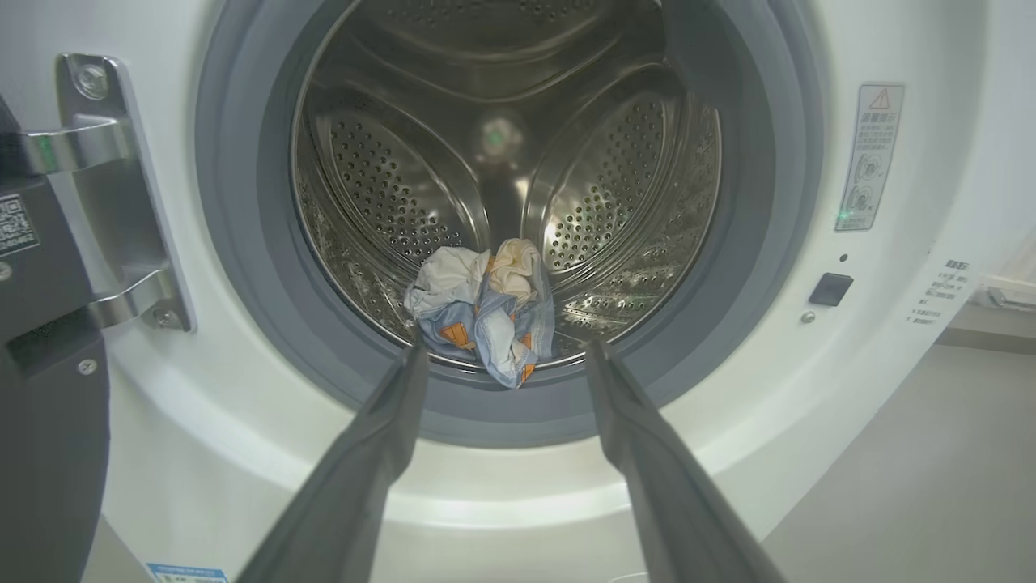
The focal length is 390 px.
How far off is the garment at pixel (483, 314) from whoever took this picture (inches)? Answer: Somewhere near 14.4 in.
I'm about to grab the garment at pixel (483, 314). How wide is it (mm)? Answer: Somewhere near 139 mm.
